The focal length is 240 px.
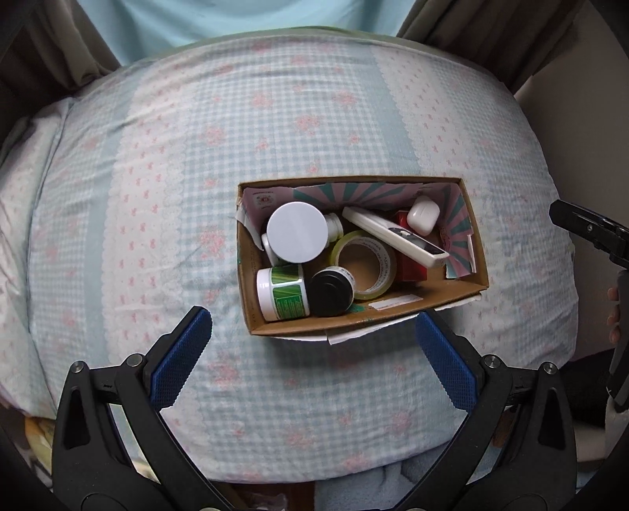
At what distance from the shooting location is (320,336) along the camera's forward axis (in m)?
0.22

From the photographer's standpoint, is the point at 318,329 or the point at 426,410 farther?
the point at 426,410

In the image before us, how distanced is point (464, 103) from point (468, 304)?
23.39 inches

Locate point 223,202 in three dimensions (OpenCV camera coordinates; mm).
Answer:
(-129, -83, 329)

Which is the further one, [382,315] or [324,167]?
[324,167]

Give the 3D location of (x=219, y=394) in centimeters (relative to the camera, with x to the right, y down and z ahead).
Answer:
(-12.6, 18.2, 27.2)

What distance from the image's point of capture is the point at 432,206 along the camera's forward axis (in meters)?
0.32

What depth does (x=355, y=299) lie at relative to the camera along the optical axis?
31.3 centimetres

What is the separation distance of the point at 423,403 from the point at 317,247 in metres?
0.30

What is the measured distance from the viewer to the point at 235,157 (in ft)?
1.14

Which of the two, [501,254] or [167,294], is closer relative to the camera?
[167,294]

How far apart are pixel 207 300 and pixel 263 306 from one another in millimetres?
92

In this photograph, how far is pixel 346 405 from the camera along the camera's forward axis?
296 millimetres

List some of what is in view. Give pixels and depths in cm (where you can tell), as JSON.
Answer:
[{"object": "white-lidded jar", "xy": [298, 232]}, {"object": "tape roll", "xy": [366, 263], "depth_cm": 33.8}, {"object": "black-lidded jar", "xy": [330, 293], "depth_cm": 26.7}, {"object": "cardboard box", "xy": [409, 311], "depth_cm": 23.3}, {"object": "white earbud case", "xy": [423, 215], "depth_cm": 31.0}, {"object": "red box", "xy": [411, 267], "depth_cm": 31.3}]

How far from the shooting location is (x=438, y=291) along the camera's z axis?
0.939ft

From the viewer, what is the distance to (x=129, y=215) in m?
0.30

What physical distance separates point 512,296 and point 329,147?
48.5 centimetres

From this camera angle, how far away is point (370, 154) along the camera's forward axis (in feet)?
1.28
